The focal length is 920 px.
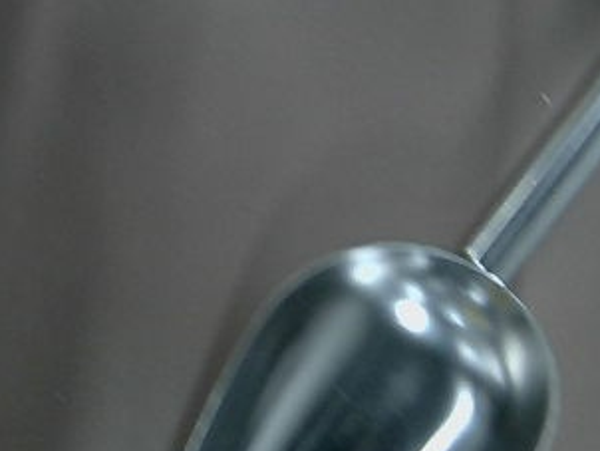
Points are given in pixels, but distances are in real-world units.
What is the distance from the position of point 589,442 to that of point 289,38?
0.178 metres

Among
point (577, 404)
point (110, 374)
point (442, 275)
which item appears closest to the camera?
point (442, 275)

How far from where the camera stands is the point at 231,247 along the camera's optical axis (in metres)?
0.328

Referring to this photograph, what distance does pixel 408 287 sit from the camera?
0.301 meters

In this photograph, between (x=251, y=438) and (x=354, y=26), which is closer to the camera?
(x=251, y=438)

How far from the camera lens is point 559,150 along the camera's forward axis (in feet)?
1.122

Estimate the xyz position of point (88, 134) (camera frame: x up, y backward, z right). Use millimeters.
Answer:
(33, -322, -76)

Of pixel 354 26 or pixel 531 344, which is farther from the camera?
pixel 354 26

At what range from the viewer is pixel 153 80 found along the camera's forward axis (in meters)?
0.326

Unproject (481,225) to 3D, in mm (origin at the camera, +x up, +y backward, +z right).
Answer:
(0, -338, 64)

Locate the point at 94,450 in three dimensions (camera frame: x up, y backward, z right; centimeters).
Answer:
(-7.8, -32.1, -7.2)

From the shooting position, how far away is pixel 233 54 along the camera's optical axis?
330 mm

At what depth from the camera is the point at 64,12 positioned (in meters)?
0.322

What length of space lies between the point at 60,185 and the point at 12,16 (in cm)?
6.4

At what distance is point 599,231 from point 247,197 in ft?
0.418

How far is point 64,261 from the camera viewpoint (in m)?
0.321

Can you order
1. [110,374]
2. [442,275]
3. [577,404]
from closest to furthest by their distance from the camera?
[442,275]
[110,374]
[577,404]

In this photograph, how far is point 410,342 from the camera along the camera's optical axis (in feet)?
1.017

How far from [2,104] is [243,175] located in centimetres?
9.0

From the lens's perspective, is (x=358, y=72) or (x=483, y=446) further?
(x=358, y=72)

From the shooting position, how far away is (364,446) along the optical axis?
0.312 meters

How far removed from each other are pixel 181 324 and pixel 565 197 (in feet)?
0.476

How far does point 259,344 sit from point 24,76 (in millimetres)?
128
